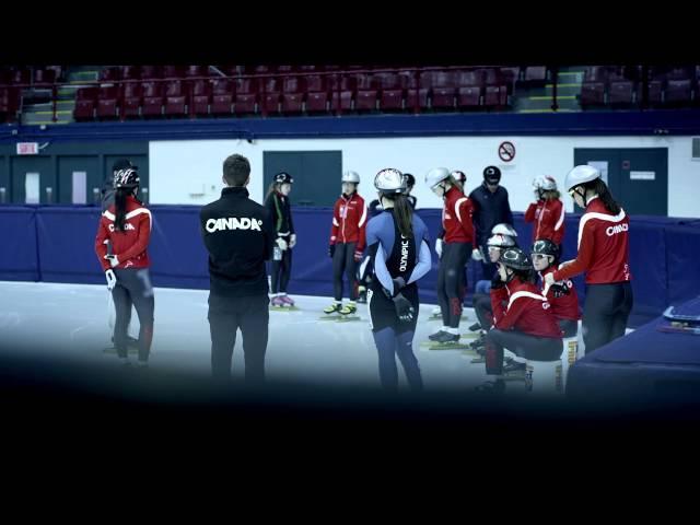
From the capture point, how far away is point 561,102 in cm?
2075

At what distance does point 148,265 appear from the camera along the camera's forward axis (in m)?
9.38

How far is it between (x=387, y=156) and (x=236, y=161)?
14.3 metres

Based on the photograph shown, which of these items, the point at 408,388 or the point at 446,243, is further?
the point at 446,243

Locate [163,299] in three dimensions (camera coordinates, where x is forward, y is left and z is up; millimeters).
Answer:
(15430, 2749, -540)

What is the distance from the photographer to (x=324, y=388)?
27.7ft

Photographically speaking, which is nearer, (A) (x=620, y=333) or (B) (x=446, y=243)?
(A) (x=620, y=333)

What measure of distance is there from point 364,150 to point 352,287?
302 inches

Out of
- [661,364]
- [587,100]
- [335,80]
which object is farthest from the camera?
[335,80]

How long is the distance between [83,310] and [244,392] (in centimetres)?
751

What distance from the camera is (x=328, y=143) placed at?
21.4m

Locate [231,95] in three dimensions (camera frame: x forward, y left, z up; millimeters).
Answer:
(23312, 2643, 3715)

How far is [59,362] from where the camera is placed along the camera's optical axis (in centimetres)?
981

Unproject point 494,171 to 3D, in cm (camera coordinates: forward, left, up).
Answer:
(1180, -163, 103)

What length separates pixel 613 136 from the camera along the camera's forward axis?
18859 millimetres

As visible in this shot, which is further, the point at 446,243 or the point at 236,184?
the point at 446,243

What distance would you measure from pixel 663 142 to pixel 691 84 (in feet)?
3.68

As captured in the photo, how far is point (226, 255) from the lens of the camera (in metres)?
6.84

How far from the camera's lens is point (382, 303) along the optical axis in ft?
23.9

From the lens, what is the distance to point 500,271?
27.5ft

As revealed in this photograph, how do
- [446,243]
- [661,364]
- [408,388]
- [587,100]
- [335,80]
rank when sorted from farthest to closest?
[335,80]
[587,100]
[446,243]
[408,388]
[661,364]

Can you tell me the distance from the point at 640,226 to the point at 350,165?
9692mm

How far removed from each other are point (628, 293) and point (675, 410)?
112 inches
